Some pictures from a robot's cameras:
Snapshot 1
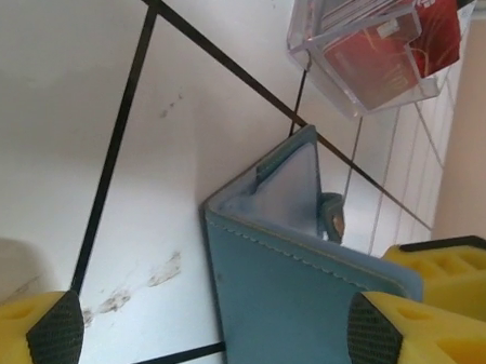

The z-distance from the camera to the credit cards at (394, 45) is 18 centimeters.
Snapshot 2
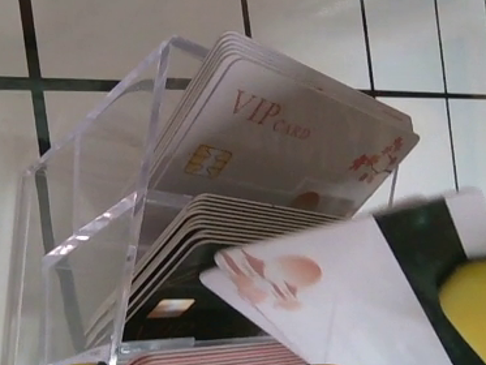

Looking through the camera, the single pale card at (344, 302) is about 12 centimeters away.
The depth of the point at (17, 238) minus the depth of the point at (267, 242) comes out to 3 centimeters.
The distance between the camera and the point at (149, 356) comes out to 11 centimeters.
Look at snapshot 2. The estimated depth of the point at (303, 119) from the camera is 14 centimeters.
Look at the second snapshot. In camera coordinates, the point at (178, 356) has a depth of 12 centimeters.
